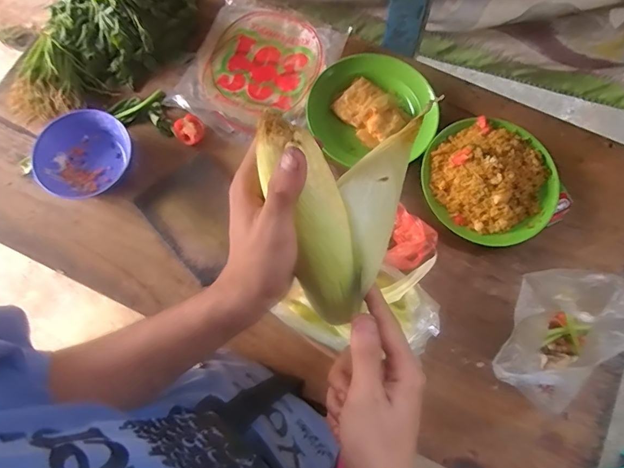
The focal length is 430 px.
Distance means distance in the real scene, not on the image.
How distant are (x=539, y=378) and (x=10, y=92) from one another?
0.886 m

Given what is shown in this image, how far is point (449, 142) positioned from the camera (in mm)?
712

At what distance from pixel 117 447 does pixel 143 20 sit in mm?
697

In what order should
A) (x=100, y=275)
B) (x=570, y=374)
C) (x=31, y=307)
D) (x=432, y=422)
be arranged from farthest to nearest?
(x=31, y=307)
(x=100, y=275)
(x=432, y=422)
(x=570, y=374)

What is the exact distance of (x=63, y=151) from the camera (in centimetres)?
71.4

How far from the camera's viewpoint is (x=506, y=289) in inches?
26.59

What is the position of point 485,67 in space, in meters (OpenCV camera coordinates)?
(0.397, -0.378, 0.976)

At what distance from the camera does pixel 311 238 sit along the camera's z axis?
0.297m

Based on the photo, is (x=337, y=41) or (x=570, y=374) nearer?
(x=570, y=374)

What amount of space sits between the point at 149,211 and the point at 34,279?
1132 millimetres

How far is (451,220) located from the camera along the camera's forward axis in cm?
68.4

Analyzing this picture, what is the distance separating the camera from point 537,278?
546mm

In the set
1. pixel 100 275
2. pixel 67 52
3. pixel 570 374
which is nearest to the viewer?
pixel 570 374

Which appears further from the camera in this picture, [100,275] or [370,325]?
[100,275]

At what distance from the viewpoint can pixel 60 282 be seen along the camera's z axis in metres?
1.552

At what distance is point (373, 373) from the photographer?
29.2 centimetres

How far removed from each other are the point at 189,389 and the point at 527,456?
49.8 cm

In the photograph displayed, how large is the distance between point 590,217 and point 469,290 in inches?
10.28

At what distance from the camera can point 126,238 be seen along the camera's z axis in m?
0.685

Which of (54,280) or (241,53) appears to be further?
(54,280)

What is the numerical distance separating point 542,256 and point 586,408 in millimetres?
235

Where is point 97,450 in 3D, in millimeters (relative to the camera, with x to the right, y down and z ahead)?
(-113, 114, 232)

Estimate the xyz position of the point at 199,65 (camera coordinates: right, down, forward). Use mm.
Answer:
(-197, -296, 773)
